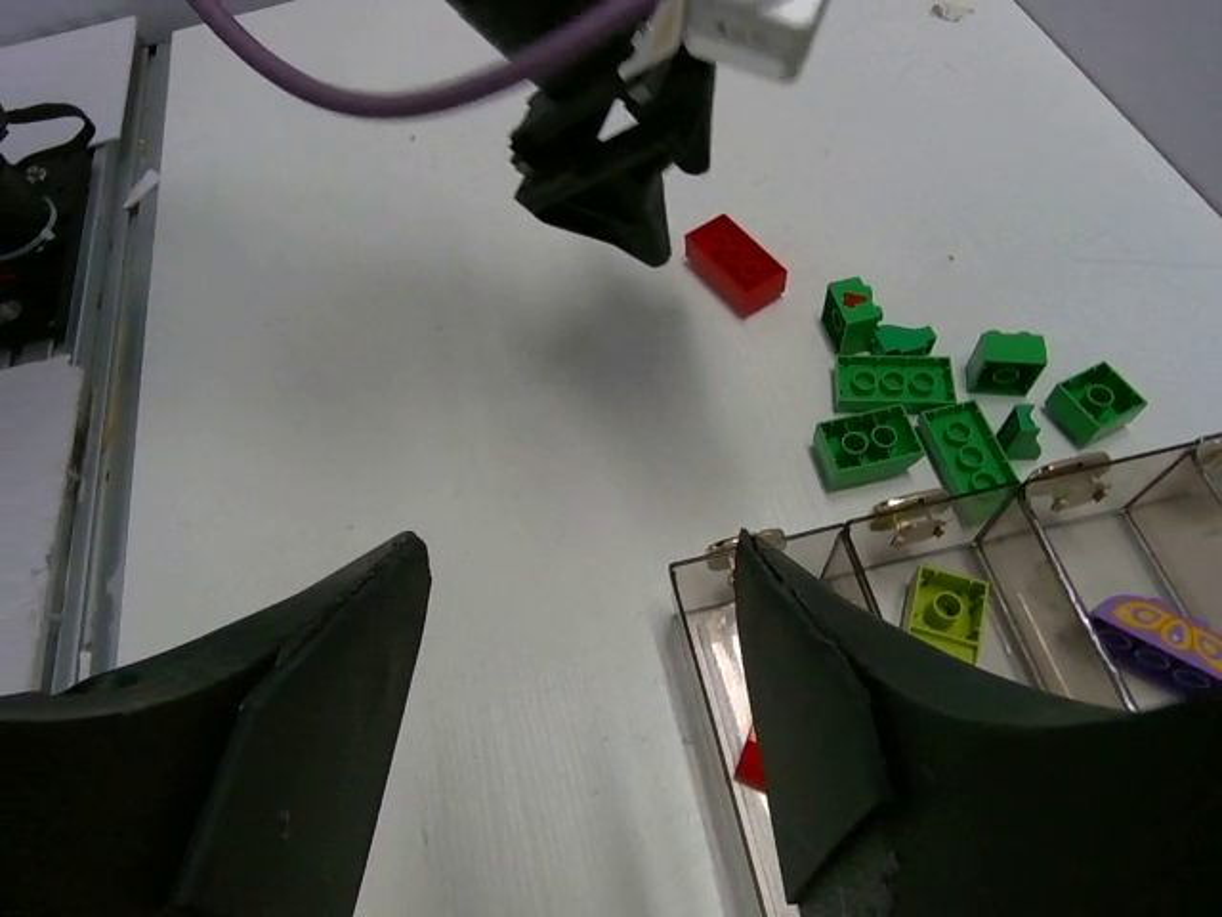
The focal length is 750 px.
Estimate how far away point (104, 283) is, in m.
0.55
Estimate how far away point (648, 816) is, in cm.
33.7
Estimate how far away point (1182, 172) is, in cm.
48.7
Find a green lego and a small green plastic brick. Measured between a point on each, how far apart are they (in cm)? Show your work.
Green lego: pixel (1007, 362), depth ≈ 39.5 cm
Small green plastic brick: pixel (1093, 402), depth ≈ 38.8 cm
Offset across the image ≈ 4.7 cm
Depth offset = 39.5 - 38.8 = 0.7 cm
Straight-line distance = √(offset across the image² + depth offset²) = √(4.7² + 0.7²) = 4.8 cm
